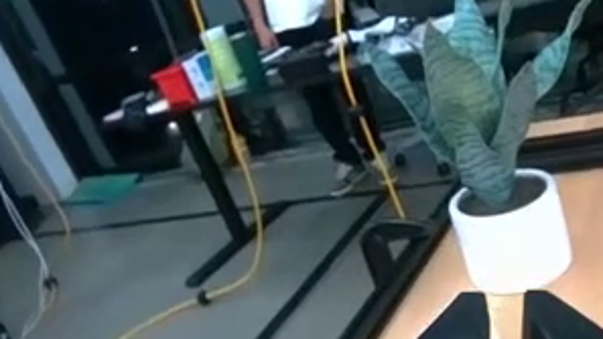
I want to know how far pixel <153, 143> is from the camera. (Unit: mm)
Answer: About 4372 mm.
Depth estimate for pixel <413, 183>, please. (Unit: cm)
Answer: Looks like 292.1 cm.
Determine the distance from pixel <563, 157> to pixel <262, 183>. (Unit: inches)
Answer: Straight line: 122.3 in.
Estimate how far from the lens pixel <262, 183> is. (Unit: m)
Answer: Looks like 3.766 m.
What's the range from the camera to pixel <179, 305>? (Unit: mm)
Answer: I'd estimate 2698 mm.
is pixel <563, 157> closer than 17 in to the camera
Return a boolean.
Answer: False
